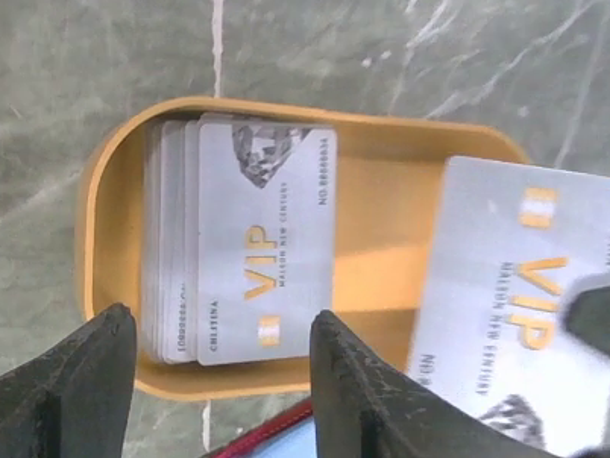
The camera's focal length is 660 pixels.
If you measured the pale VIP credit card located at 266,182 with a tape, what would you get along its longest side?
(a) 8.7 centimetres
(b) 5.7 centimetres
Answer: a
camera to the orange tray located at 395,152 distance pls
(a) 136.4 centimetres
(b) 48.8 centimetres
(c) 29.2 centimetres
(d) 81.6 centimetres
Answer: c
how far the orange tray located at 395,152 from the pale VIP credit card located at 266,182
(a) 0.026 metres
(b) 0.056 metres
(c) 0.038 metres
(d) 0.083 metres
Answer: d
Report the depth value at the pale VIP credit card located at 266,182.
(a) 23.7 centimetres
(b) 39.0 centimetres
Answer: a
